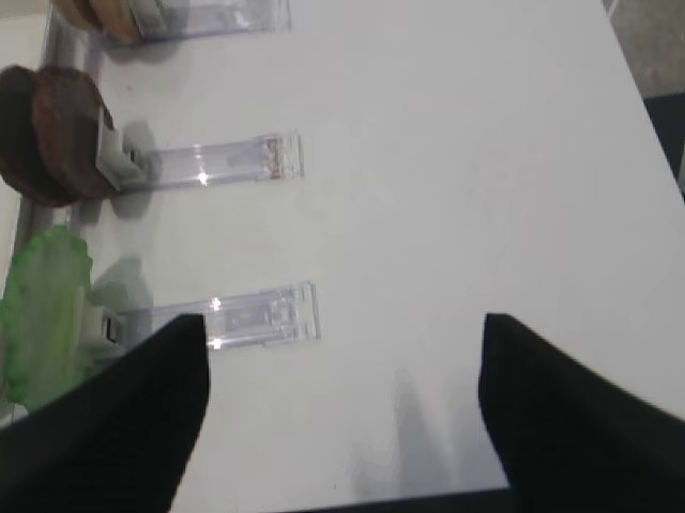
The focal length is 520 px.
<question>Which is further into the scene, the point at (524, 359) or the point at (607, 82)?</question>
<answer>the point at (607, 82)</answer>
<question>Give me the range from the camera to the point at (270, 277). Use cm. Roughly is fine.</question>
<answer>roughly 37 centimeters</answer>
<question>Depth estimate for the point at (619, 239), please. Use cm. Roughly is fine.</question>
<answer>roughly 37 centimeters</answer>
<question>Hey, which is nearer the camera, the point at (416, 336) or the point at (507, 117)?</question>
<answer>the point at (416, 336)</answer>
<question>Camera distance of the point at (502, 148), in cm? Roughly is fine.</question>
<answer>roughly 40 centimeters</answer>
